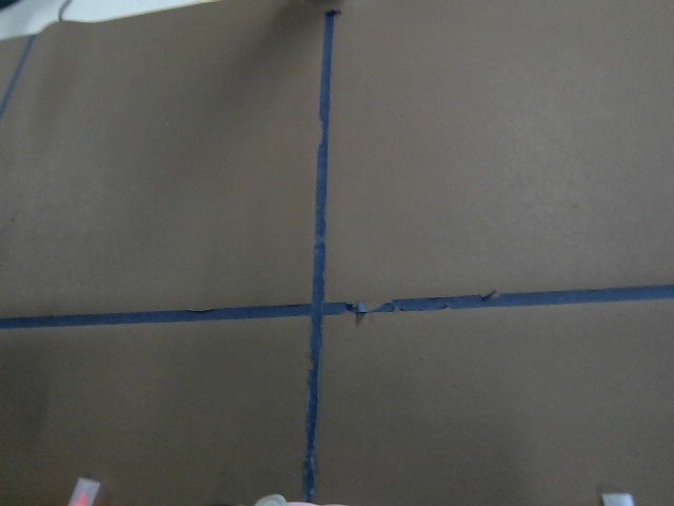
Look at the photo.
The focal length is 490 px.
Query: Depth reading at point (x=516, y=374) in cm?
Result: 33.8
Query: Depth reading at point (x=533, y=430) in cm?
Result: 32.1
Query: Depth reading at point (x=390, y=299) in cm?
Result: 37.9
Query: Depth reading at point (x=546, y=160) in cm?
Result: 40.4
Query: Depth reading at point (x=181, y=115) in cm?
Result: 51.5
